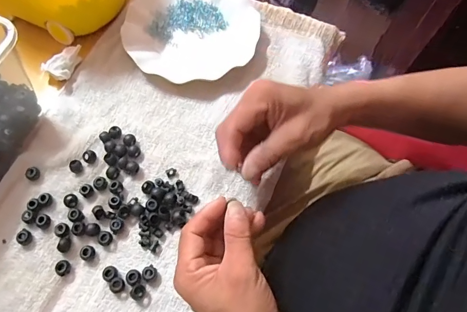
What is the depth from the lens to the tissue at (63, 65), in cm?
47.7
